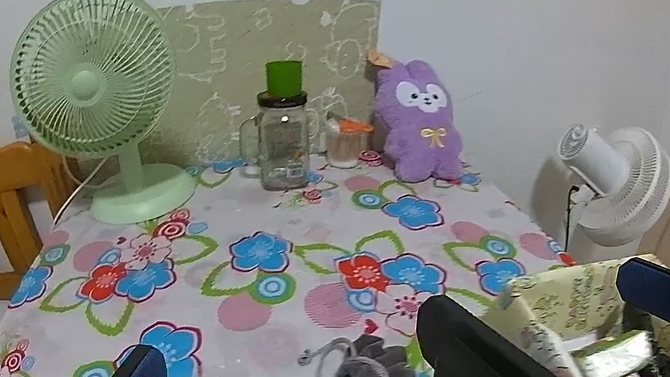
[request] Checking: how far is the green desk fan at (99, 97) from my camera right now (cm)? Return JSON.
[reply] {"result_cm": 36.9}
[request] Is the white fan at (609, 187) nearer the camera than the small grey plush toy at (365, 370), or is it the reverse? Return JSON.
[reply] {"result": "small grey plush toy"}
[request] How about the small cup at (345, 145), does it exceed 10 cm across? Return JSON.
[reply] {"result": false}
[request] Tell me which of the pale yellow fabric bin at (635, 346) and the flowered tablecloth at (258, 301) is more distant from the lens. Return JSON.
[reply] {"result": "flowered tablecloth"}
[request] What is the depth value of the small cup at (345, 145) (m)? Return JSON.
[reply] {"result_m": 0.633}
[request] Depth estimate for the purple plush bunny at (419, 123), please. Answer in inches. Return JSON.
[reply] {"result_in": 23.3}
